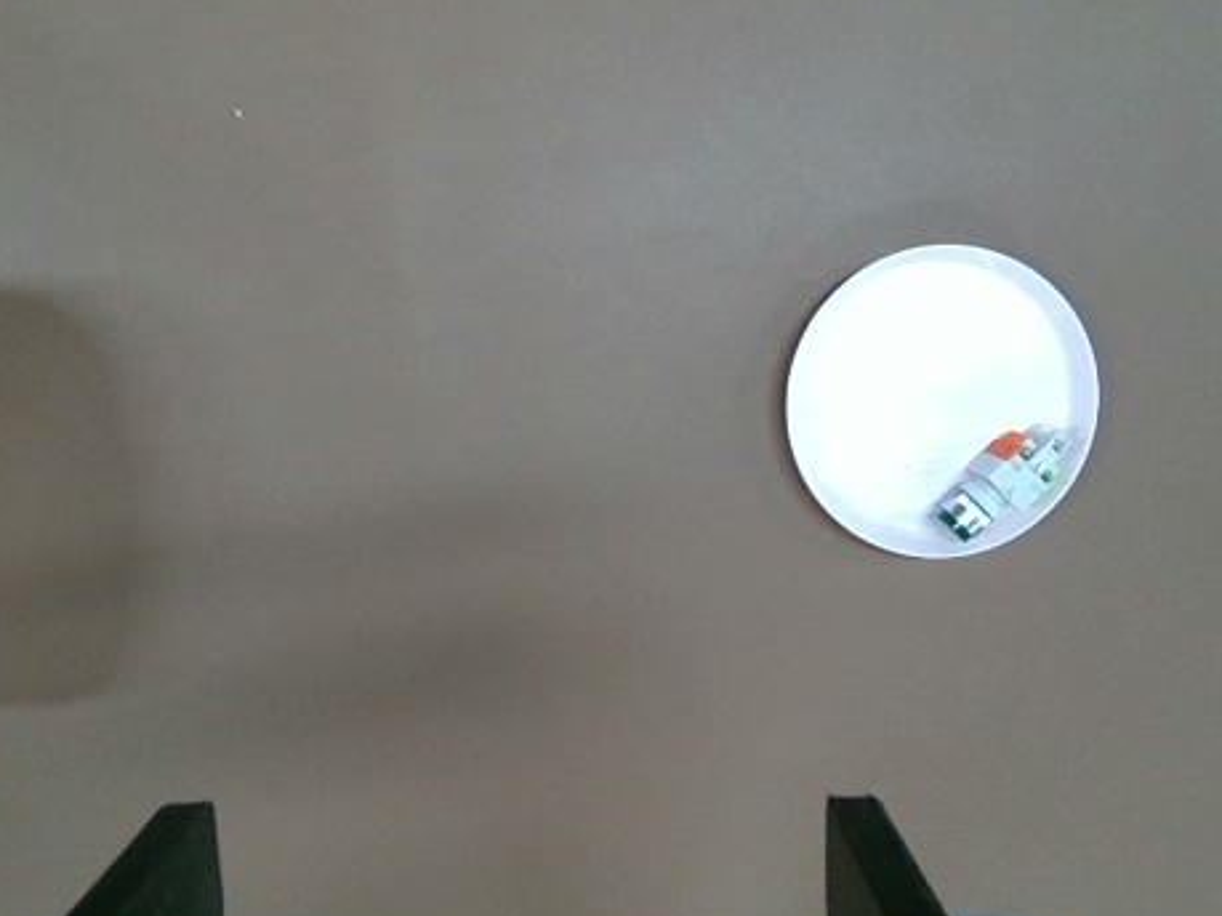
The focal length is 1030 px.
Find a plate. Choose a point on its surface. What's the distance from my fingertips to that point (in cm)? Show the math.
Where the fingertips would meet: pixel (524, 818), depth ≈ 16.4 cm
Plate: pixel (943, 347), depth ≈ 61.3 cm
Ahead = object depth − fingertip depth = 61.3 − 16.4 = 44.9 cm
Right of the fingertips ≈ 22.0 cm
Down from the fingertips ≈ -11.7 cm
Total distance = √(ahead² + right² + down²) = √(44.9² + 22.0² + (-11.7)²) = 51.4 cm
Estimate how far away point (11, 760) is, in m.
0.65
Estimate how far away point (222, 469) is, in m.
0.62
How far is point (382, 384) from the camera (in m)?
0.62
